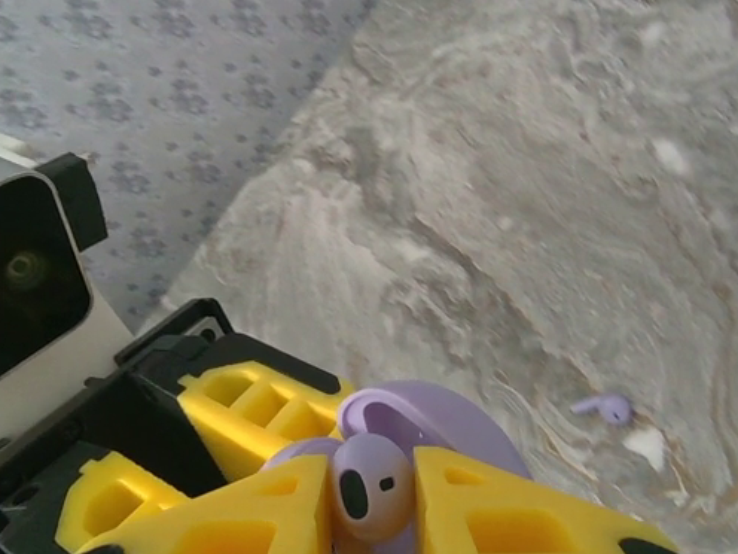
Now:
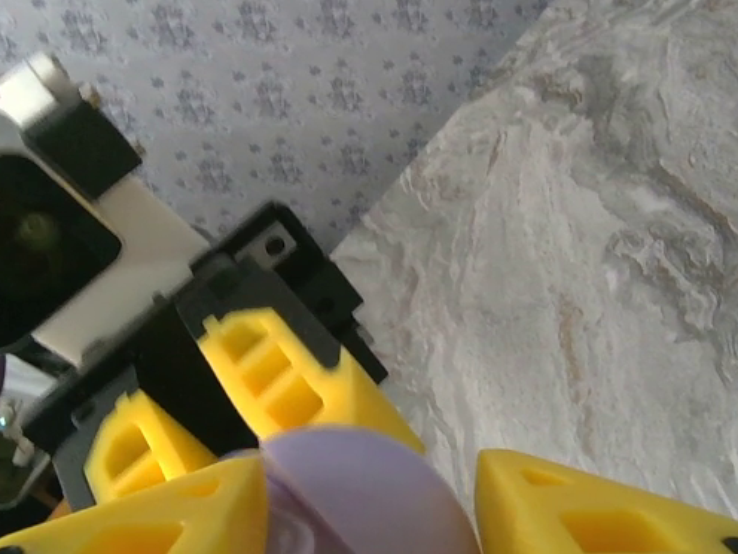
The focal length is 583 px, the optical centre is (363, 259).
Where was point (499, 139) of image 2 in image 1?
[283, 208]
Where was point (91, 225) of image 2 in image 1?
moved
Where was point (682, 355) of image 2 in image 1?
[450, 384]
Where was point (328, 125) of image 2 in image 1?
[114, 209]
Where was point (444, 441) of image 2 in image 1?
hidden
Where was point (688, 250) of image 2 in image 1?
[446, 290]
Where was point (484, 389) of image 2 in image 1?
hidden
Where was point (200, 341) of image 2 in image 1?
moved
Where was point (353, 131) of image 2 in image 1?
[142, 213]
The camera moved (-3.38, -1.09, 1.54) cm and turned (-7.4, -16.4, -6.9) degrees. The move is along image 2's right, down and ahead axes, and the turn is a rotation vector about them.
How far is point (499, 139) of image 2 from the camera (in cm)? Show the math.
In image 1: (283, 208)
Lens distortion: small
With the camera's turn undone = (283, 208) rotated by (7.4, 16.4, 6.9) degrees = (463, 131)
Shift in x = 463 - 499 = -36 px
Pixels from centre = 463 - 363 = 100 px
Depth = (focal length × move right - pixels from centre × move ahead) / shift = (583 × (-3.38) - 100 × 1.54) / (-36) = (-1970.54 - 154) / (-36) = -2124.54 / (-36) = 59.0 cm
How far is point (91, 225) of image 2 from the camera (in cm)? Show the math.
In image 1: it moved, so can't triangulate
Depth ≈ 13.4 cm
